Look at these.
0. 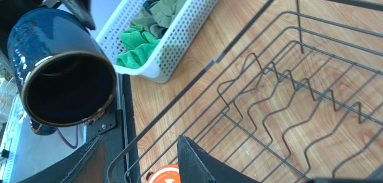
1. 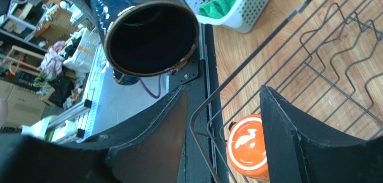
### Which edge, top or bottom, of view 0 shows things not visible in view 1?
Top.

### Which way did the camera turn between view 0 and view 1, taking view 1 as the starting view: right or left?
Right.

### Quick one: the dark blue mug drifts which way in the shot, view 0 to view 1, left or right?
Right.

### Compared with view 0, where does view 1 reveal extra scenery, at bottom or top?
Bottom.

